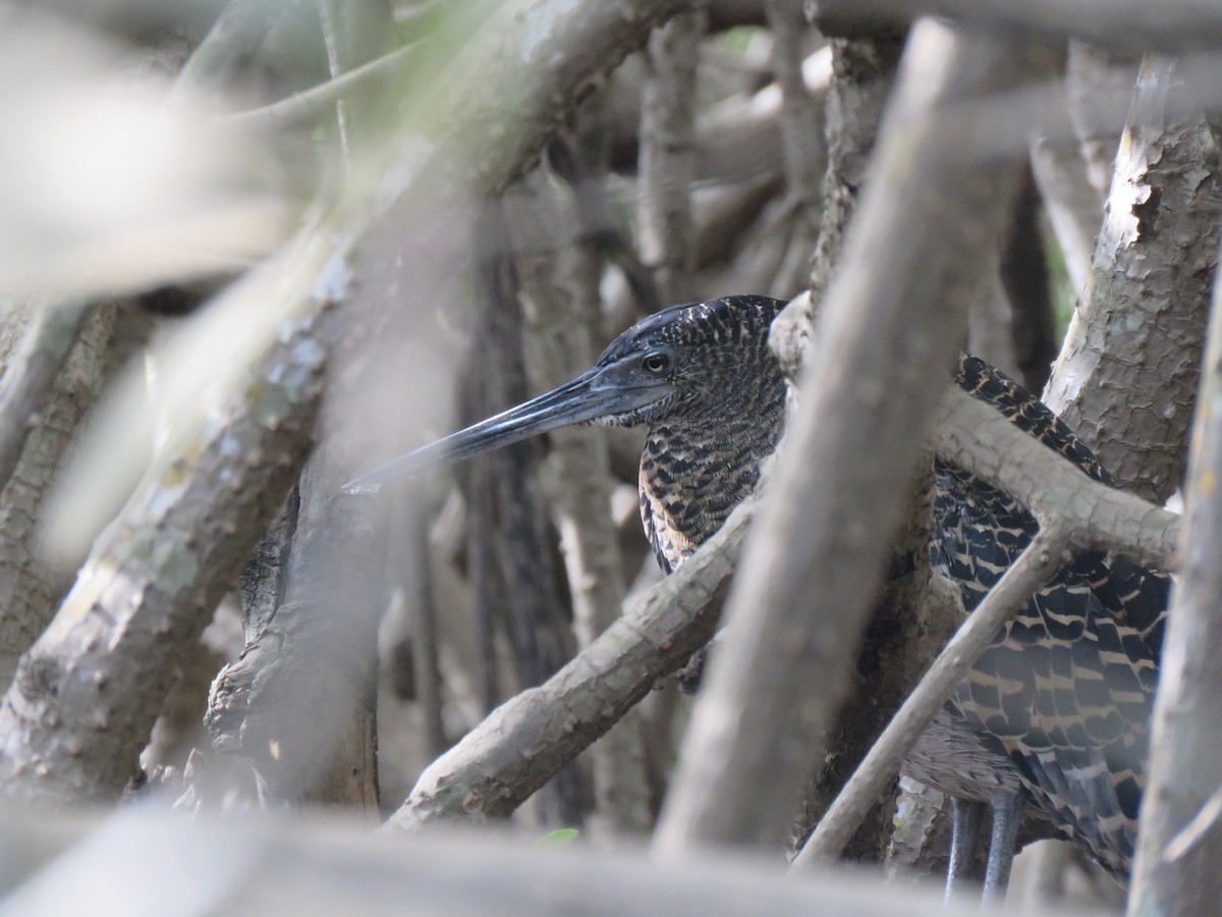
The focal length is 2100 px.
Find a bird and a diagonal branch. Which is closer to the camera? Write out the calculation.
Bird: pixel (1035, 661), depth ≈ 80.4 cm
Diagonal branch: pixel (580, 693), depth ≈ 69.1 cm
Depths: 69.1 < 80.4
Answer: diagonal branch
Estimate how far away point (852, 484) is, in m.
0.44
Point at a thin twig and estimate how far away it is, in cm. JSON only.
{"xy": [934, 693], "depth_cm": 58.8}
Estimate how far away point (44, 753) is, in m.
0.56
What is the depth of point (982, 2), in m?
0.43
